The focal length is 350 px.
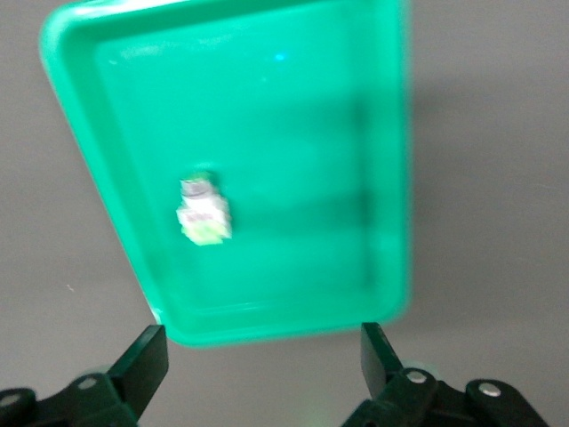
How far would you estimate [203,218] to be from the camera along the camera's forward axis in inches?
12.29

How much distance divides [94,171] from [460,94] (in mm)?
319

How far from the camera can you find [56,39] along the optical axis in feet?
0.822

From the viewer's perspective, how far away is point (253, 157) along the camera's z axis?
0.316 m

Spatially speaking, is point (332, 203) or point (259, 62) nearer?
point (259, 62)

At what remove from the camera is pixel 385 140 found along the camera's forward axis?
28.2 cm

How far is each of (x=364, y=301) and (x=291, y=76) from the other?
24.2cm

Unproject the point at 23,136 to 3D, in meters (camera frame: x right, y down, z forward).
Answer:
(-0.235, -0.072, 0.305)

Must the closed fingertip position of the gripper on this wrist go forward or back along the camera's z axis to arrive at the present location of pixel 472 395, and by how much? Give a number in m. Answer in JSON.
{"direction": "back", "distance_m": 0.068}

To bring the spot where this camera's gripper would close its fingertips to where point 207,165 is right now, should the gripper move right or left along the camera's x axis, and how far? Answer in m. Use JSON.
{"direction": "left", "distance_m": 0.063}

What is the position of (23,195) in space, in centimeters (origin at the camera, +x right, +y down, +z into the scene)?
(-25.5, -2.1, 33.0)

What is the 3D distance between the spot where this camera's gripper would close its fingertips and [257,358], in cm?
29.5

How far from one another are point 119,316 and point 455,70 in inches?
16.81

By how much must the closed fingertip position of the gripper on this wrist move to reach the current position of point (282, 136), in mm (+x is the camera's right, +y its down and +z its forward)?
(6, -134, 142)

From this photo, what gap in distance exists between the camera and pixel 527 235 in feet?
1.166

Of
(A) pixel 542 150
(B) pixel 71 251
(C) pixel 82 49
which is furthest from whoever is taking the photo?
(B) pixel 71 251

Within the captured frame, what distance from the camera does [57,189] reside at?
328 millimetres

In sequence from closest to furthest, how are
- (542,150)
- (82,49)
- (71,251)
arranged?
1. (82,49)
2. (542,150)
3. (71,251)

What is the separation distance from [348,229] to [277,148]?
4.34 inches

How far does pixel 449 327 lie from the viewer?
16.25 inches

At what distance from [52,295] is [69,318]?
3.5 cm

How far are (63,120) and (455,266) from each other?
41.0 cm

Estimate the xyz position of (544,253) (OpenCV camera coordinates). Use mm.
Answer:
(276, 39, 366)

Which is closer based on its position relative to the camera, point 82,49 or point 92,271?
point 82,49

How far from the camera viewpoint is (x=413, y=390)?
0.099m

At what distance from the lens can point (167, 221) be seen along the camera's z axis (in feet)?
1.130

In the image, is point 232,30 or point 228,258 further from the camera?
point 228,258
